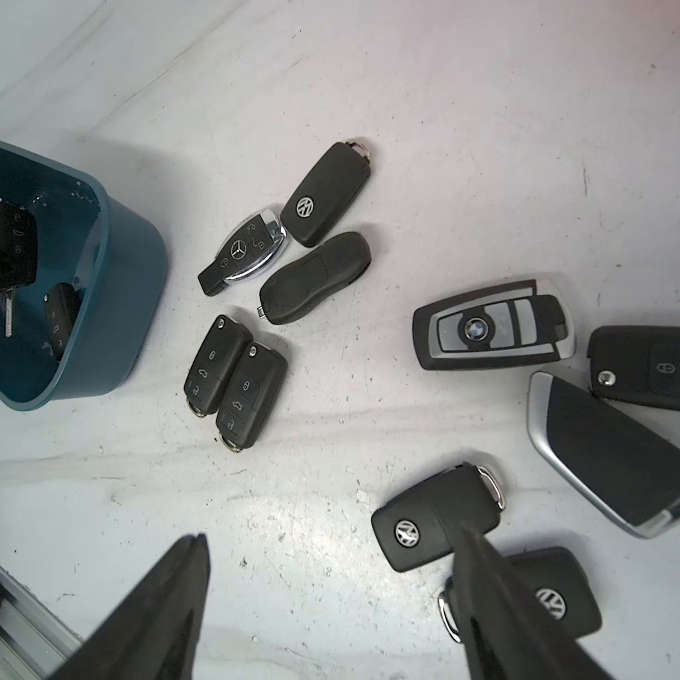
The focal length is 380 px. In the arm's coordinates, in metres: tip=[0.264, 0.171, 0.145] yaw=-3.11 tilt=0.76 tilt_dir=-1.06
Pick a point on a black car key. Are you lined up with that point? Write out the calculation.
Black car key: pixel (11, 229)
Going straight down, the gripper lands at: (418, 486)
Error right in the picture ≈ -0.318 m
Error up in the picture ≈ 0.172 m
Picture right, in the arm's axes = (cos(yaw), sin(yaw)) = (cos(-3.11), sin(-3.11)) = (-1.000, -0.032)
Picture up, in the arm's axes = (-sin(yaw), cos(yaw)) = (0.032, -1.000)
Move = error right · picture right + error up · picture up = -0.318 · (-1.000, -0.032) + 0.172 · (0.032, -1.000) = (0.324, -0.162) m
Target = tip + move = (0.264, 0.171) + (0.324, -0.162) = (0.588, 0.009) m
Distance to move = √(0.324² + (-0.162)²) = 0.362 m
Lined up (within 0.02 m)? 0.362 ≥ 0.02, so no
